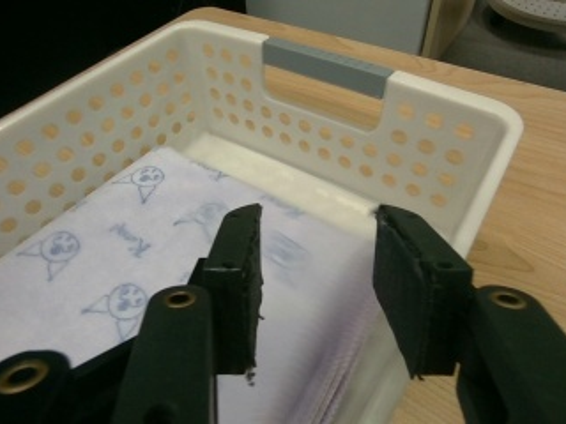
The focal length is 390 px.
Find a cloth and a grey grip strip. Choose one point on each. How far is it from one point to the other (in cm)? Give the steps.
Cloth: pixel (91, 257), depth ~ 19.2 cm
Grey grip strip: pixel (328, 66), depth ~ 20.2 cm
Difference across the image ~ 15.6 cm
Depth difference = 20.2 - 19.2 = 1.0 cm
Distance = sqrt(difference across the image**2 + depth difference**2) = sqrt(15.6**2 + 1.0**2) = 15.6 cm
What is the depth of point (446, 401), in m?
0.168
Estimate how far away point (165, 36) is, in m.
0.233
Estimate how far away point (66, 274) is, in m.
0.186
